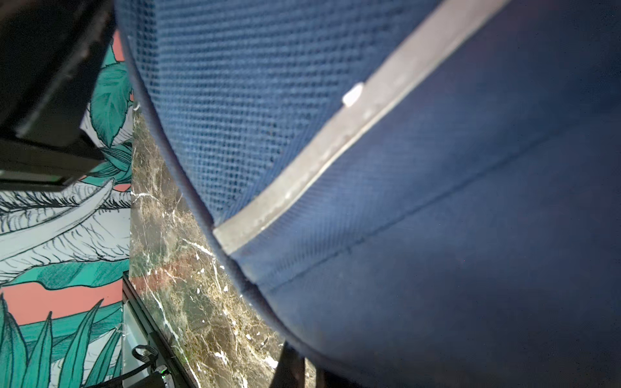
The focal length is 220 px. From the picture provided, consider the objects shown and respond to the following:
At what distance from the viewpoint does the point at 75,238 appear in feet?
1.498

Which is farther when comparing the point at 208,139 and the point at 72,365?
the point at 72,365

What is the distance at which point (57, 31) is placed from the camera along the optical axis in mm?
65

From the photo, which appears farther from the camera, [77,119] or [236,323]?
[236,323]

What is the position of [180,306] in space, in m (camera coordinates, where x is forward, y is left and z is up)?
(0.329, 0.191, -0.149)

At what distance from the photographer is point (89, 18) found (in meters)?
0.069

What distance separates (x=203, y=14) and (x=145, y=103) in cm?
4.1

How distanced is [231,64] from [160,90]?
0.117ft

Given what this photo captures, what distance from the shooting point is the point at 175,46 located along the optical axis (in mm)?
68

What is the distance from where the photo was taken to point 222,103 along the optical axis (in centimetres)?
6.1

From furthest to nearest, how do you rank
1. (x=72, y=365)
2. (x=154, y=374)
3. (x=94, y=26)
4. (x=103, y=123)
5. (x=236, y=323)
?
(x=72, y=365)
(x=103, y=123)
(x=154, y=374)
(x=236, y=323)
(x=94, y=26)

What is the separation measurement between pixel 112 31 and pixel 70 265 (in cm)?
60.8

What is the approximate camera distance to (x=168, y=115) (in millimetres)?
76

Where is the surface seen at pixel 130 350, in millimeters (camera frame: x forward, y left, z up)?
(500, 409, -322)

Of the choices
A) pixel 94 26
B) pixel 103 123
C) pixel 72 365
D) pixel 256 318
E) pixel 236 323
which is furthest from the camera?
pixel 72 365

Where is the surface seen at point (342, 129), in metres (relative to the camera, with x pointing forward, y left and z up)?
(0.049, -0.008, 0.015)

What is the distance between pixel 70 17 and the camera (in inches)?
2.57

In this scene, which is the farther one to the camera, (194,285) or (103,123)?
(103,123)

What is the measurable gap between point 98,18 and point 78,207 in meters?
0.561

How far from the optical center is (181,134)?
0.075 m

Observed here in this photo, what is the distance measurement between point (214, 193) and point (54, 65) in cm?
6.3

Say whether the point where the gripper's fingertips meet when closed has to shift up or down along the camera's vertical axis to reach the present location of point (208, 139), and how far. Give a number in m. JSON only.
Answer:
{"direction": "up", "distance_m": 0.068}

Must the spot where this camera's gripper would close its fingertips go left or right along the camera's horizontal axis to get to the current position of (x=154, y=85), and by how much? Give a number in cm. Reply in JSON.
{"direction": "left", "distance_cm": 5.3}

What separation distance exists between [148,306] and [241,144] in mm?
512

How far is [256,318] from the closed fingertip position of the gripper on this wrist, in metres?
0.144

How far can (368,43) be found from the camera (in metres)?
0.043

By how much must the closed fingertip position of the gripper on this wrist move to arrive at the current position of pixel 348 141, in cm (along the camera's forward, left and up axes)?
(-4.6, -1.0, 6.3)
